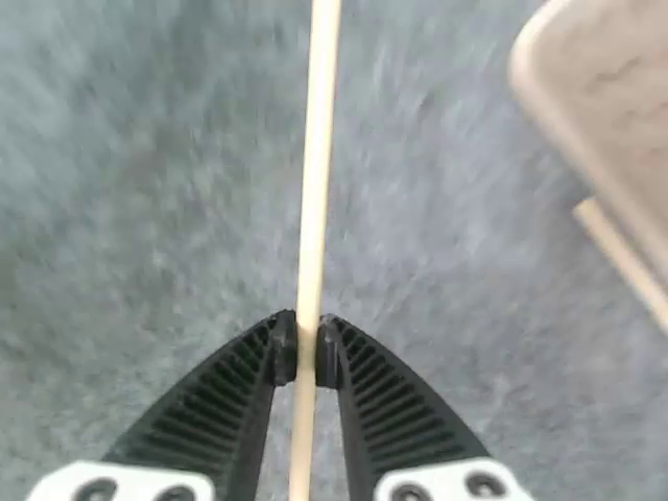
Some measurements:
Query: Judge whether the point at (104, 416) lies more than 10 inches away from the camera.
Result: No
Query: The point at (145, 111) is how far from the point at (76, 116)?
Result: 1.0 inches
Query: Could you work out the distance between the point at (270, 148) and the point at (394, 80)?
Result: 2.1 inches
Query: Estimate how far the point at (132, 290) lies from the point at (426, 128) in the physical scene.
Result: 5.1 inches
